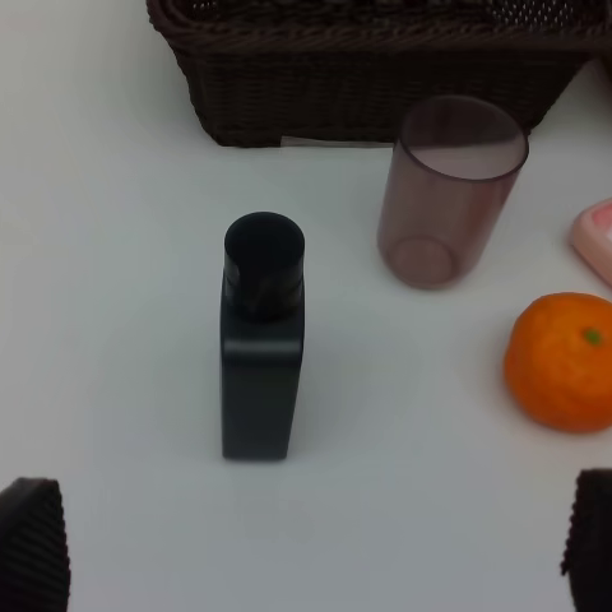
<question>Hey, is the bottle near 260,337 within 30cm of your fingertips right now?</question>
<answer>Yes</answer>
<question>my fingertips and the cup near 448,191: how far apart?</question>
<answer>28.8cm</answer>
